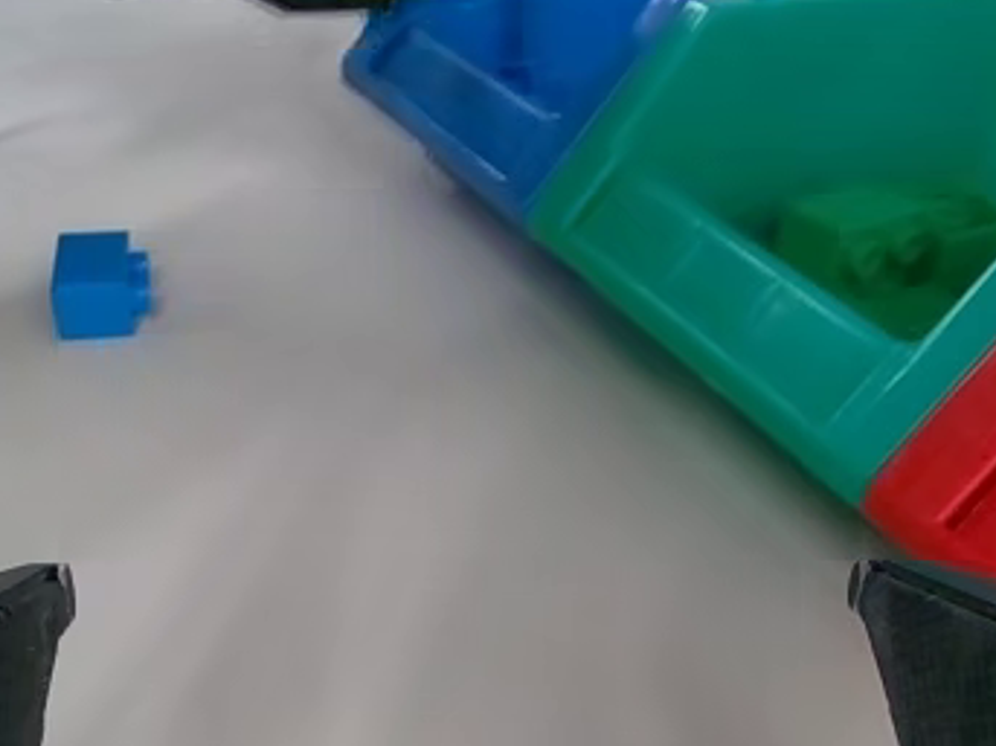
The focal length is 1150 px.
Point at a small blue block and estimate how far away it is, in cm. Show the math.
Position in the image: (103, 280)
Edge pixels: (53, 287), (149, 287)
Span in the image = 149 − 53 = 96 px
Actual span ≈ 2.4 cm
Distance from the camera = focal length × actual span ÷ span in the image = 1150 × 2.4 ÷ 96 = 28.8 cm
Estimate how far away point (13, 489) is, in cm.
24.1
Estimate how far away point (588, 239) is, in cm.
27.0
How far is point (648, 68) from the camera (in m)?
0.27
